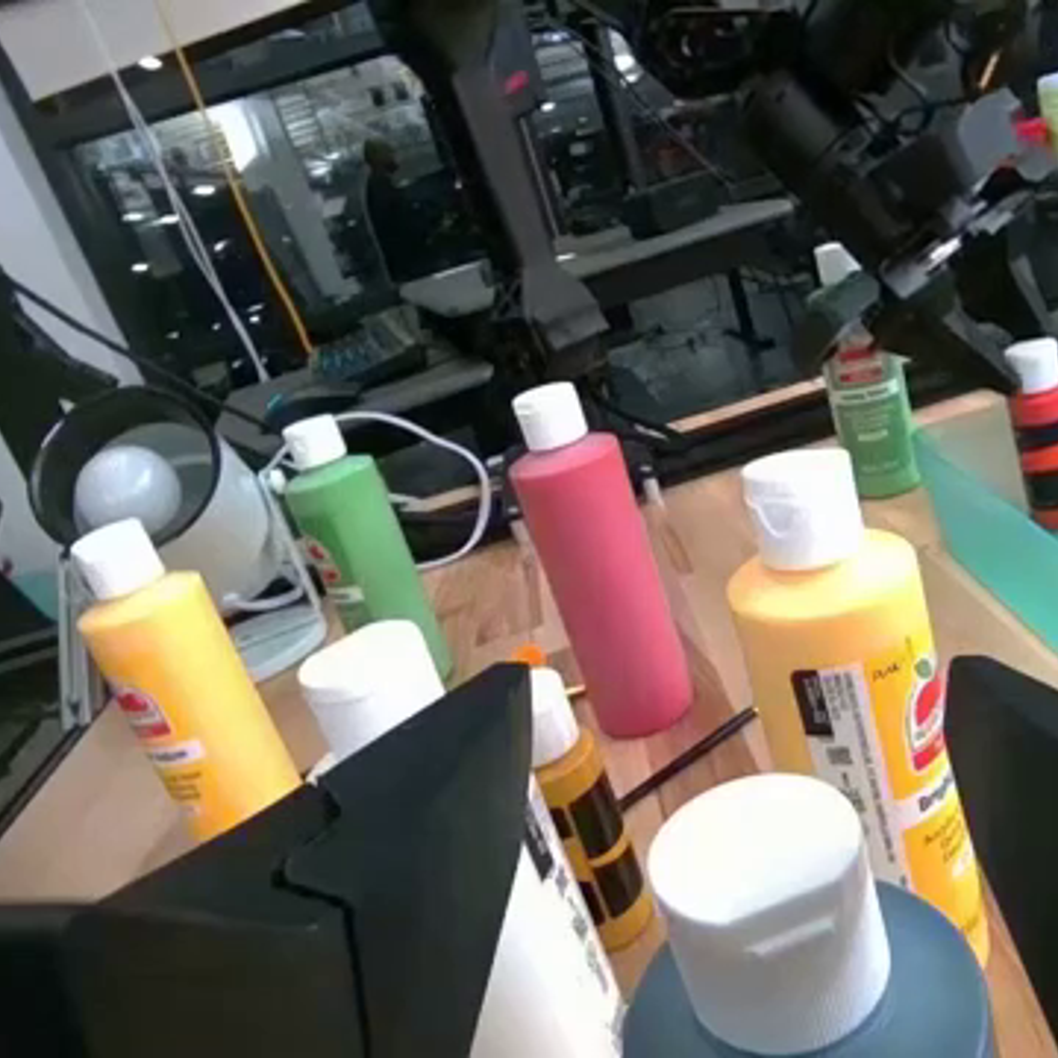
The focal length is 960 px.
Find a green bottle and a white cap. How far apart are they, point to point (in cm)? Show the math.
Green bottle: pixel (336, 498), depth ≈ 49.9 cm
White cap: pixel (759, 877), depth ≈ 12.5 cm
Offset in the image plane ≈ 19.6 cm
Depth offset = 49.9 - 12.5 = 37.4 cm
Total distance = √(offset in the image plane² + depth offset²) = √(19.6² + 37.4²) = 42.2 cm
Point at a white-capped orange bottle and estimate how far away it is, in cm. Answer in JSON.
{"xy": [186, 695], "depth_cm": 38.4}
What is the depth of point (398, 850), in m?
0.065
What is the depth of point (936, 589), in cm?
49.7
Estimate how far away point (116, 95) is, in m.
3.498
